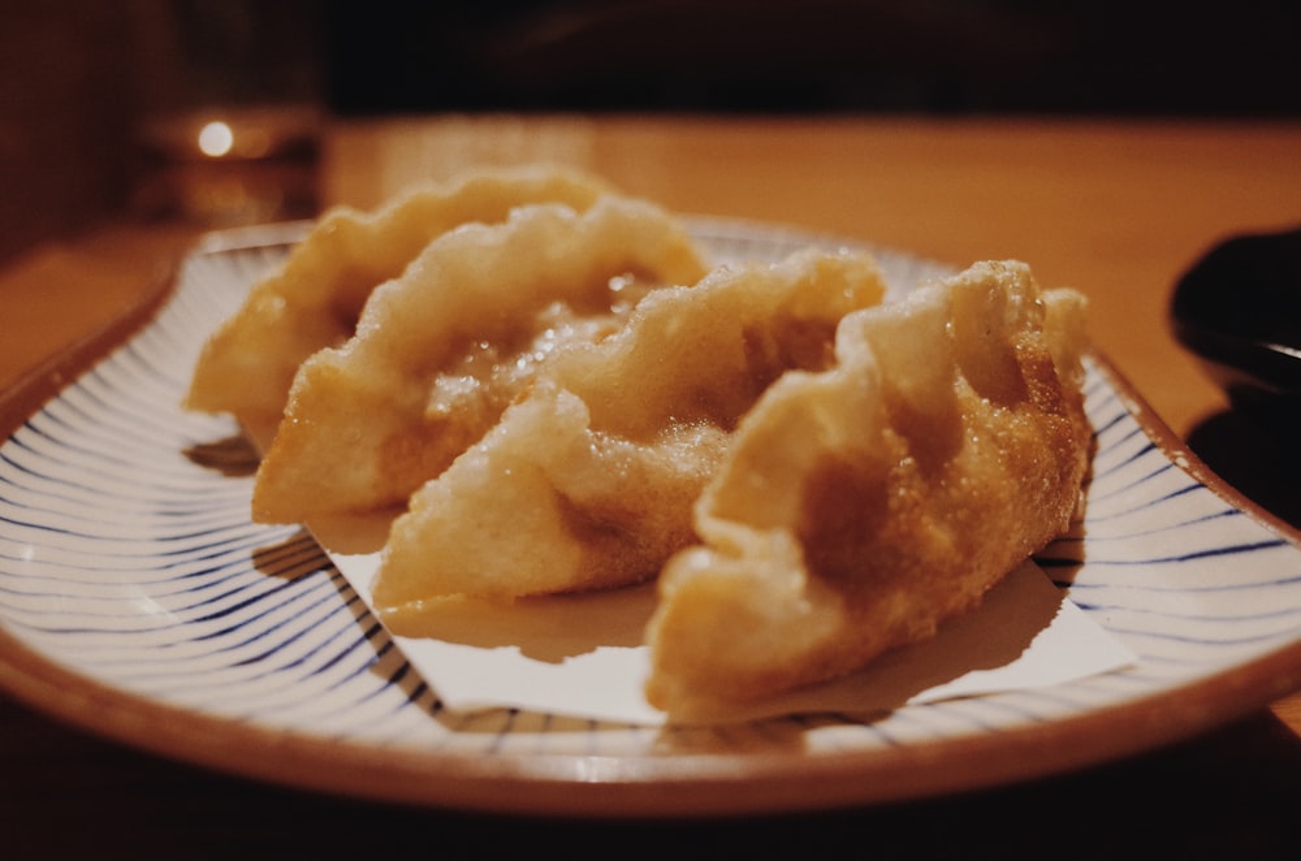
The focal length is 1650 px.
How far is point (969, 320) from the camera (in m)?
0.221
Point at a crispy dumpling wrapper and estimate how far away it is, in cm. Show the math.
Pixel: (619, 438)
Endpoints: (389, 614), (861, 255)
Size in the image = √((861 - 389)² + (614 - 255)²) = 593 px
Actual size ≈ 8.0 cm
Depth = focal length · actual size / size in the image = 1650 · 8.0 / 593 = 22.3 cm
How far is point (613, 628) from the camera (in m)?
0.216
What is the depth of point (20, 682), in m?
0.176
